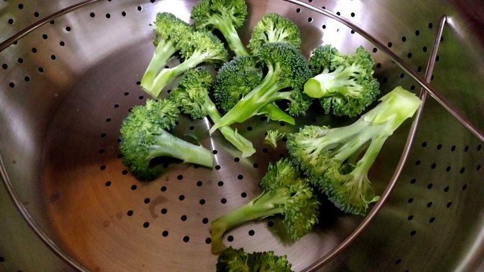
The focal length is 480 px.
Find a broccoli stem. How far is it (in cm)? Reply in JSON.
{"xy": [245, 216], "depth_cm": 33.4}
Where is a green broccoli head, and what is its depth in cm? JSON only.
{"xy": [274, 203], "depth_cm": 32.7}
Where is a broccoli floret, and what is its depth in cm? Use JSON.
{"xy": [348, 149], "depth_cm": 33.8}
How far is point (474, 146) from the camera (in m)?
0.347
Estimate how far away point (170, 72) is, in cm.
37.3
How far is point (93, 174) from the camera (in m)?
0.357
